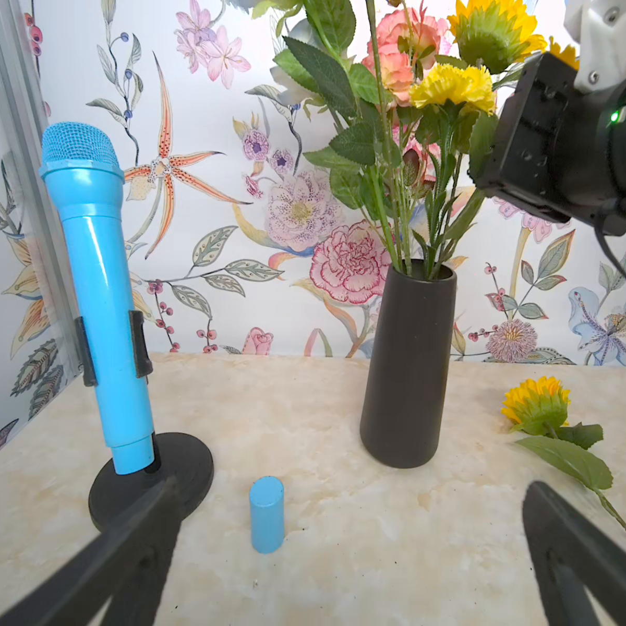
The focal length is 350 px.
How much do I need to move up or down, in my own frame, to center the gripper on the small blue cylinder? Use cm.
Offset is 19.2 cm down.
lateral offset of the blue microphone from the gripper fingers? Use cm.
Should be 17.9 cm left.
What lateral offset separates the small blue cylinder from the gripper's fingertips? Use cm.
Should be 7.1 cm left.
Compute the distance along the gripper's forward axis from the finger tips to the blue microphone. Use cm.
Something like 16.3 cm.
